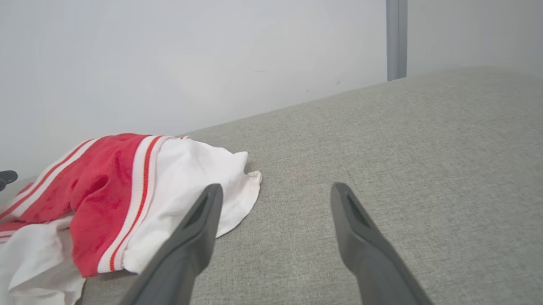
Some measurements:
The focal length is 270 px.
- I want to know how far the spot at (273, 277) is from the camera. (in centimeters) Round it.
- 18 centimeters
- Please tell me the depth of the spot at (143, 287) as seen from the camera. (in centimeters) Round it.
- 6 centimeters
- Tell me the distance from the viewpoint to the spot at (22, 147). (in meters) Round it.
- 0.56 meters
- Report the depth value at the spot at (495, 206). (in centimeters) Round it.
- 18 centimeters
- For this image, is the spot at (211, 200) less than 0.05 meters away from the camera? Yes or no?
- no
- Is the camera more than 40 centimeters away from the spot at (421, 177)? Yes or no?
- no
